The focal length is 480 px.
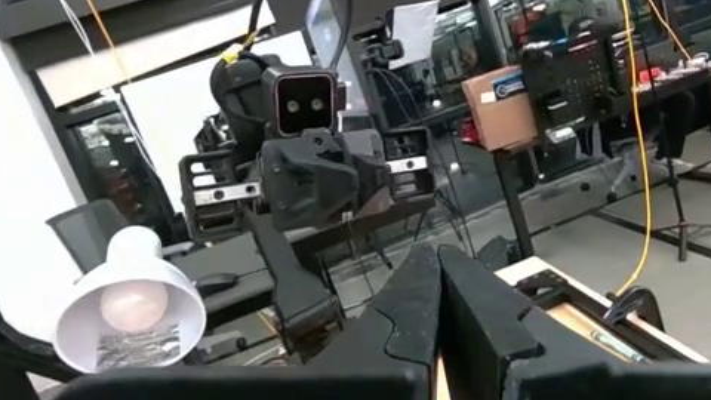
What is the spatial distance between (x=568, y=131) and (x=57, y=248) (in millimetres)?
3075

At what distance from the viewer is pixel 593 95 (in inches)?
86.82

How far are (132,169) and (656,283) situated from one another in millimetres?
3267

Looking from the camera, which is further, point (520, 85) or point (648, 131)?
point (648, 131)

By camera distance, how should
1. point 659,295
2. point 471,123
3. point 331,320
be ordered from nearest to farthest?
1. point 331,320
2. point 659,295
3. point 471,123

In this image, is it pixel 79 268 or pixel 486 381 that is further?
pixel 79 268

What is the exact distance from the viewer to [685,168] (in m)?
3.099

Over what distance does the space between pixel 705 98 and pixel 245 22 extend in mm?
2965

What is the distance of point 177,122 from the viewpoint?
300.4 centimetres

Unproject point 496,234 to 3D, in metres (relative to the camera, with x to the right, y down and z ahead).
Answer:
(0.979, 0.238, 3.252)

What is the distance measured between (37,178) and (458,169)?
2.827m

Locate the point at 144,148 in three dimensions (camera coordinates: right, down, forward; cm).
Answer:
(-127.0, -31.4, 300.5)

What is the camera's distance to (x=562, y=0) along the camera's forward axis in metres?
3.638

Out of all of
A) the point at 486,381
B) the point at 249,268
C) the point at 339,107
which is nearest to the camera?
the point at 486,381

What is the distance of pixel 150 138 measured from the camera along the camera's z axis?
9.798 ft

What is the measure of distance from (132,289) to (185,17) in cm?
317.2

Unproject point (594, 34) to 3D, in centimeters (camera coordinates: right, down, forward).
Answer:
(113.8, -78.6, 215.9)

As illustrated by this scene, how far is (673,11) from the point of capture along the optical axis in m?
3.732

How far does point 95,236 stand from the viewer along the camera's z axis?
274.2 centimetres

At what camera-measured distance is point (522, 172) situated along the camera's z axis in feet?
12.461

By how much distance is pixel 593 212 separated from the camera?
3.067m

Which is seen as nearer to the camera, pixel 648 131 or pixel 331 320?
pixel 331 320

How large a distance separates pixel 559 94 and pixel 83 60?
299.6cm
